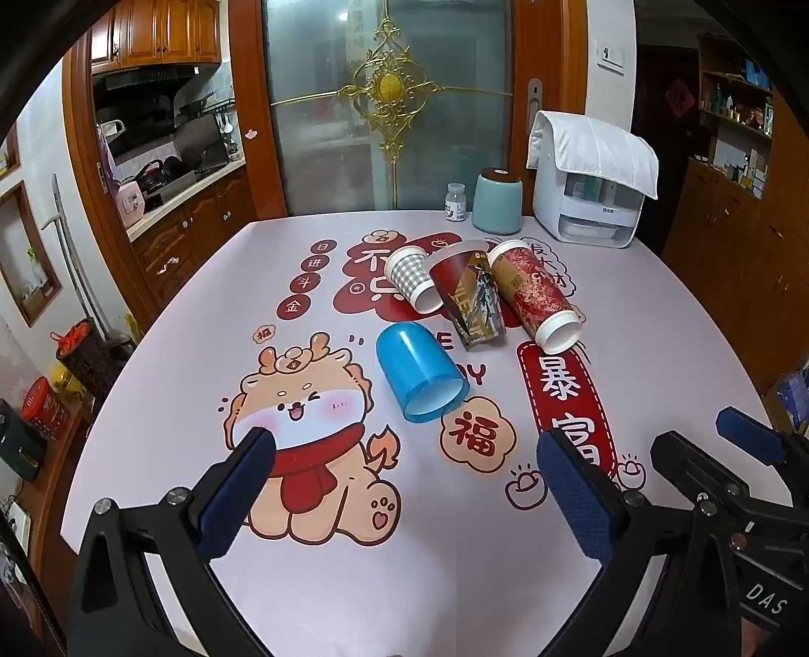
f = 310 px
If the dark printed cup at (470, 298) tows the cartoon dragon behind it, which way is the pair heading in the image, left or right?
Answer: Right.
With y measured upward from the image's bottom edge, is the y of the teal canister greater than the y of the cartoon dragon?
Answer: Yes.
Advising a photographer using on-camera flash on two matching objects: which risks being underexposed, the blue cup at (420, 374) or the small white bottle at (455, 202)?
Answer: The small white bottle.
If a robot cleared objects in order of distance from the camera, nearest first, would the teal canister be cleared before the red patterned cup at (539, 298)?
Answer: No.
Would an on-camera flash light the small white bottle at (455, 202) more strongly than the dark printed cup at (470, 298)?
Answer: No.
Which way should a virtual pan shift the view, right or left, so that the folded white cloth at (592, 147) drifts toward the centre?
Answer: Right.
